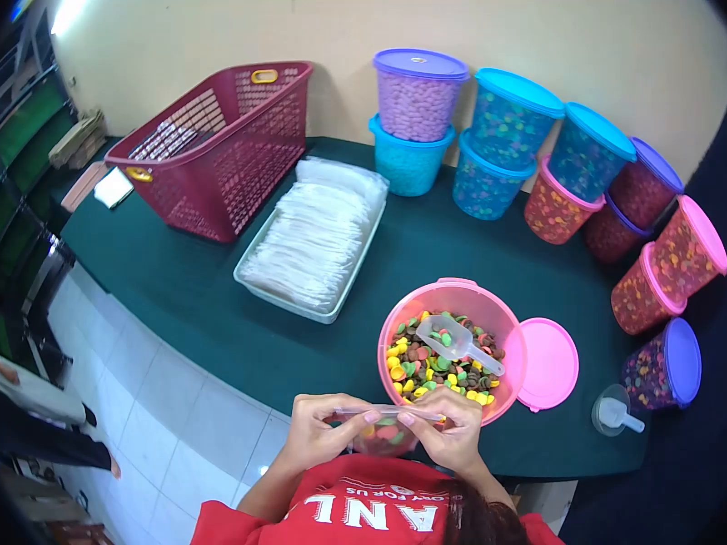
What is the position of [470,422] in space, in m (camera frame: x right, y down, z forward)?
(0.099, 0.141, 0.219)

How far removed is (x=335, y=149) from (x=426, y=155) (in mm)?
358

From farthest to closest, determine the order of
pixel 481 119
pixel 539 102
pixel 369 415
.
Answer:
pixel 481 119, pixel 539 102, pixel 369 415

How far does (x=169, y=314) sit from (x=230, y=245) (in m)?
0.24

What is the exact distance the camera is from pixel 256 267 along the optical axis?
498mm

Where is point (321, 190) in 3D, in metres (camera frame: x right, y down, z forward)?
(-0.094, -0.184, 0.603)

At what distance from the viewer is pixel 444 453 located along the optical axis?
215 mm

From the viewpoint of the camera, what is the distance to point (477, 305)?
1.498ft

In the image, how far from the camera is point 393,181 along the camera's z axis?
2.350 feet

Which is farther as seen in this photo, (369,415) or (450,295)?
(450,295)

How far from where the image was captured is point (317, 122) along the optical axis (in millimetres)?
841

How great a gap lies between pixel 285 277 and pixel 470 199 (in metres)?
0.49

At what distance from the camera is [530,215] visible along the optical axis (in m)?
0.67

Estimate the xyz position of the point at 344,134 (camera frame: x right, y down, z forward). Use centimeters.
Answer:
(-6.5, -46.6, 86.0)

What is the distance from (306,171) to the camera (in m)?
0.61

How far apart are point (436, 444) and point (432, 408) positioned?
0.04 metres

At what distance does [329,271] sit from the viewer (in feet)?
1.64

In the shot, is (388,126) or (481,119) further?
(388,126)

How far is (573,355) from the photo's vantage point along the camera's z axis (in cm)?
47.5

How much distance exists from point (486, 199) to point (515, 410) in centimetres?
49.7

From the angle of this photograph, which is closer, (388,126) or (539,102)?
(539,102)

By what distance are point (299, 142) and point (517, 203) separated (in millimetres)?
699

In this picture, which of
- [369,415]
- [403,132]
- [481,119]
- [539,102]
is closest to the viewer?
[369,415]
